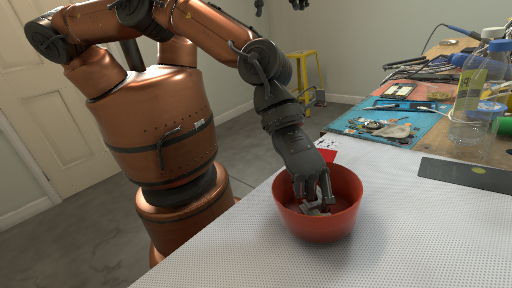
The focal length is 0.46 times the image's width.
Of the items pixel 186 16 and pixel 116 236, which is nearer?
pixel 186 16

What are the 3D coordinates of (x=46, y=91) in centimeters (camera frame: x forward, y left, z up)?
(175.2, 151.2, 37.9)

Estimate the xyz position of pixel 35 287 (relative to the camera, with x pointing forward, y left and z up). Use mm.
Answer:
(1272, 1155, -752)

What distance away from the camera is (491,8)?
1750mm

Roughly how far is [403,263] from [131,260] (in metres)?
1.429

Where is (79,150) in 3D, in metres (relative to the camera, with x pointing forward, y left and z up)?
(1.978, 1.439, -0.053)

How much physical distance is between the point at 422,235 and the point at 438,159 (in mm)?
205

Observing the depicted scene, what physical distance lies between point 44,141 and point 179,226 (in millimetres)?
1624

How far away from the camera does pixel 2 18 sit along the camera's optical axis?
1.530 meters

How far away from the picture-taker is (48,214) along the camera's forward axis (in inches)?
72.18

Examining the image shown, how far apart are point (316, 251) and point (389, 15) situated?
2.539m

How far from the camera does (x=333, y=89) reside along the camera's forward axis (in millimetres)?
2902

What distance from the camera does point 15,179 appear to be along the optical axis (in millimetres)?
1738

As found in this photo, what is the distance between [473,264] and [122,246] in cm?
161.4

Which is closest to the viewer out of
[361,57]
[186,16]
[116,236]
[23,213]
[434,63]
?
[186,16]

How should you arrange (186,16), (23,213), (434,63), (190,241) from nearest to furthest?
(190,241), (186,16), (434,63), (23,213)

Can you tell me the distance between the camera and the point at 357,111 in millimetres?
727

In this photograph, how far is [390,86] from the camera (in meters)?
0.856

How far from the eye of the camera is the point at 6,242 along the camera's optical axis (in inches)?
64.00

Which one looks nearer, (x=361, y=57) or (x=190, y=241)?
(x=190, y=241)

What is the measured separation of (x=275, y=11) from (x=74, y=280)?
3.145 metres

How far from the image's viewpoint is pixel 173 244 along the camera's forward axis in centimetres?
92.3

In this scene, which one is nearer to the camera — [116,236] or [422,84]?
[422,84]
